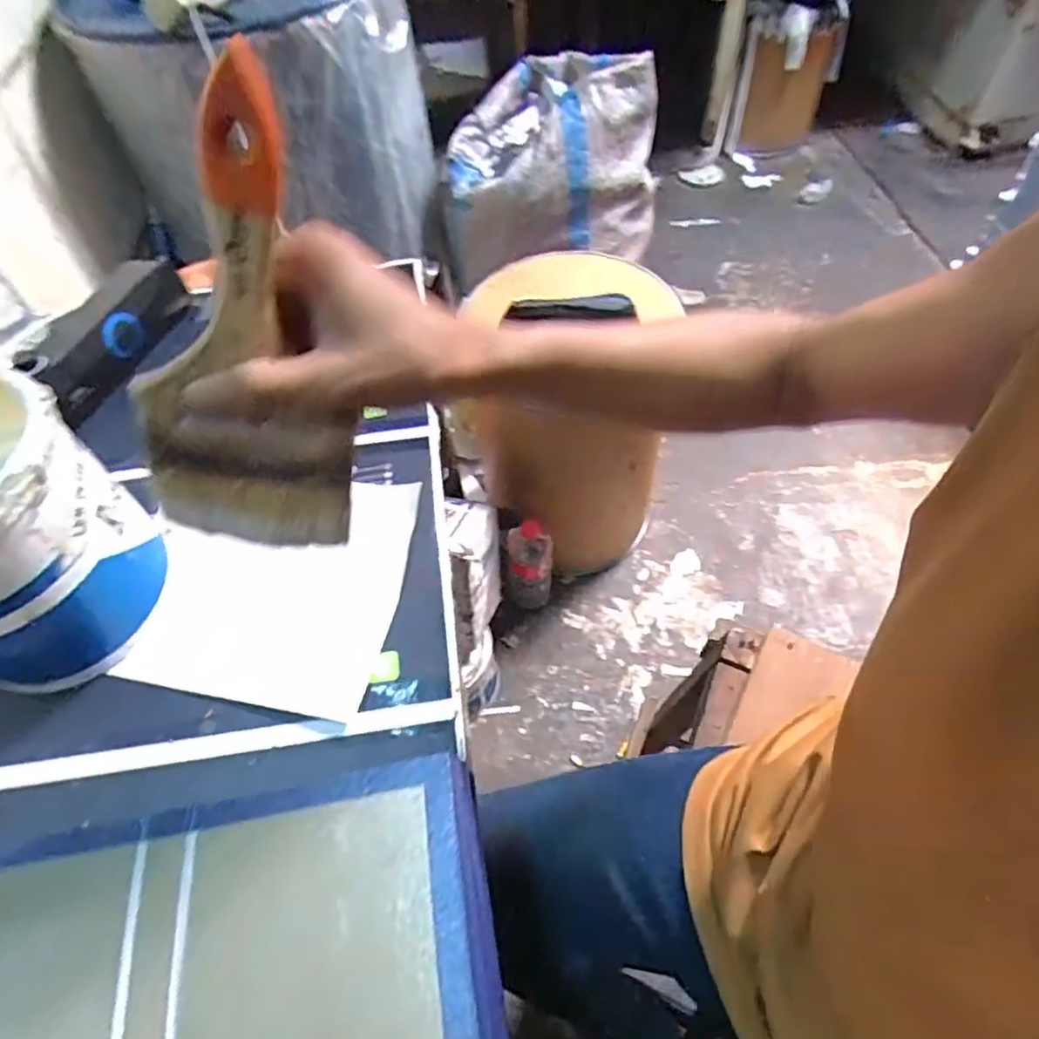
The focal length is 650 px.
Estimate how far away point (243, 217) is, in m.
0.278
